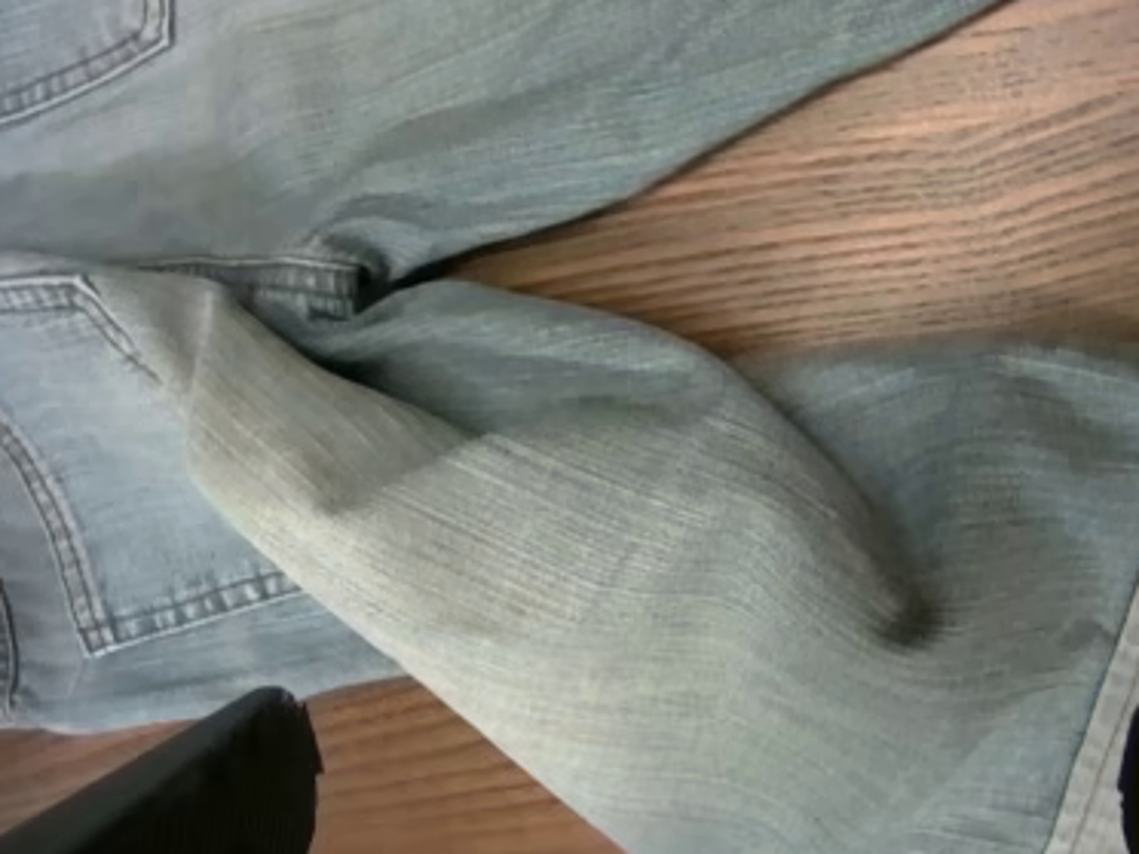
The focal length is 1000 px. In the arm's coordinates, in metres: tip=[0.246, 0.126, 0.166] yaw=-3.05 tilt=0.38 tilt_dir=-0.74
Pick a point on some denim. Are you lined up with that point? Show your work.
Denim: at (179, 81)
Spot straight below the gripper: (895, 420)
Gap right in the image ≈ -0.228 m
Gap up in the image ≈ 0.097 m
Image right, in the arm's axes = (cos(yaw), sin(yaw)) = (cos(-3.05), sin(-3.05)) = (-0.996, -0.091)
Image up, in the arm's axes = (-sin(yaw), cos(yaw)) = (0.091, -0.996)
Move = gap right · image right + gap up · image up = -0.228 · (-0.996, -0.091) + 0.097 · (0.091, -0.996) = (0.236, -0.076) m
New position = tip + move = (0.246, 0.126) + (0.236, -0.076) = (0.482, 0.050) m
Length of the move = √(0.236² + (-0.076)²) = 0.248 m
Lined up (within 0.02 m)? 0.248 ≥ 0.02, so no
